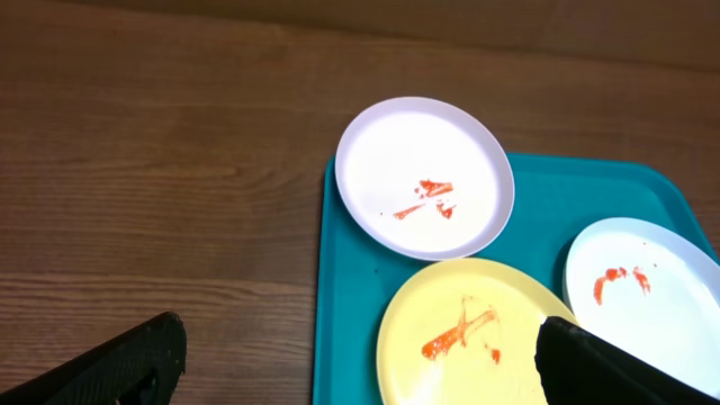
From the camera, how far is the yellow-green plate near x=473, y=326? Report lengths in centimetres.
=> 31.8 centimetres
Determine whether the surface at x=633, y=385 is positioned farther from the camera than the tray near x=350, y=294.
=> no
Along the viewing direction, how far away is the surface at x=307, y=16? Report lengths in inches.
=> 20.2 inches
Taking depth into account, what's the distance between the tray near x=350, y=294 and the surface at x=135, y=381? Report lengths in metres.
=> 0.258 metres
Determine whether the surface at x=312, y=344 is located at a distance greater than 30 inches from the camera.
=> no
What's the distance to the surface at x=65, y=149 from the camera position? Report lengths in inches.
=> 14.6 inches
